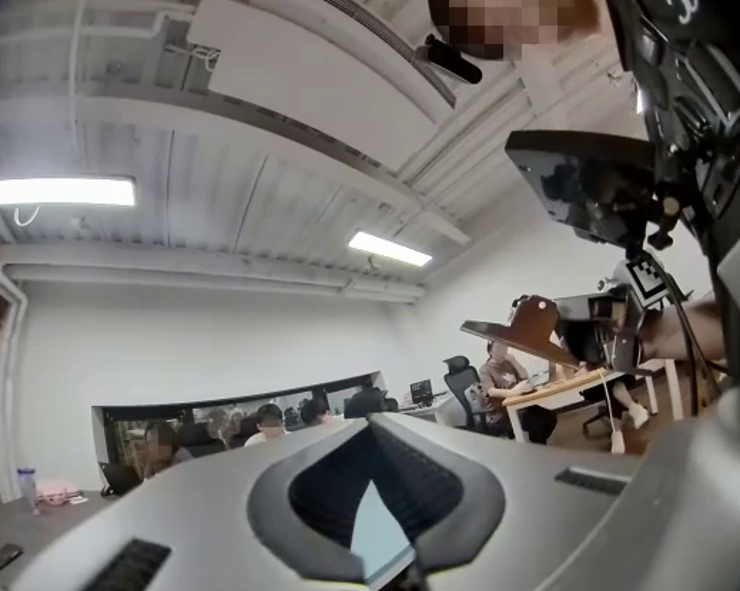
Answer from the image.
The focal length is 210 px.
> What's the distance to point column 290, row 425 from the camera position? (in meters)
2.09m
> What's the z-distance of point column 429, row 343 from the camera? (in meters)
3.28m
> please estimate depth for point column 203, row 449
(in meters)
1.12m
> How far away does point column 399, row 292 sit from the point where this was shot? (in meters)
3.07m
> From where this photo was taken, how far away is point column 425, row 214? (in meters)
2.11m
